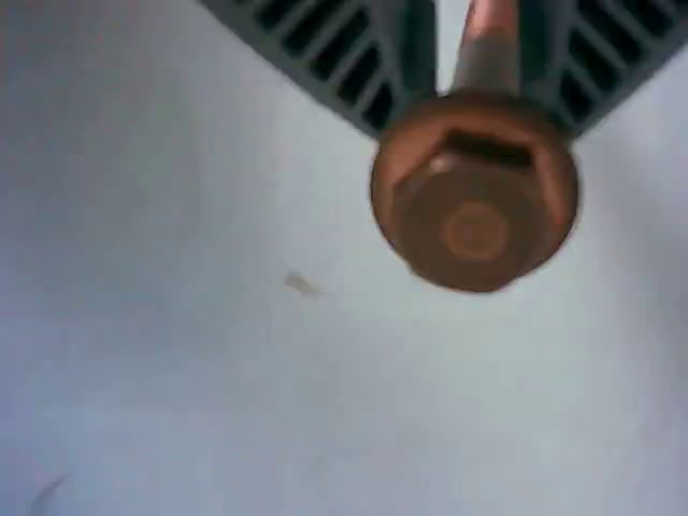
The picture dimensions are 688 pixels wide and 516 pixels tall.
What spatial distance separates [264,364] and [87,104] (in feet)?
0.41

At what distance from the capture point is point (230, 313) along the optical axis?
20.0 cm

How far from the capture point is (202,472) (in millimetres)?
203

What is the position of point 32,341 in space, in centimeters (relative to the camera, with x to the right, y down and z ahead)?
(-12.3, 3.3, 19.3)

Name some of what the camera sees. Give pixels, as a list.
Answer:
- white sheet (161, 376)
- copper bolt (474, 200)

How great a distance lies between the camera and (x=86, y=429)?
0.647 feet

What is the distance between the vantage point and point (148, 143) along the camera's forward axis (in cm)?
19.3

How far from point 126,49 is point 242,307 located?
0.11 meters

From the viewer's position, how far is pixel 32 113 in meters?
0.19

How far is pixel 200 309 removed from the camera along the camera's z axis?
0.651ft

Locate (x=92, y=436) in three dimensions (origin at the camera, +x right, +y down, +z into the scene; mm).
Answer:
(-102, 73, 198)

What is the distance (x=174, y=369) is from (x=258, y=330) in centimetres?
3.7

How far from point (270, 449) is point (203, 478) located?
0.097 ft

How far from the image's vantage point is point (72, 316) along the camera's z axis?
194 mm

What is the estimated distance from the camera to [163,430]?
7.90 inches
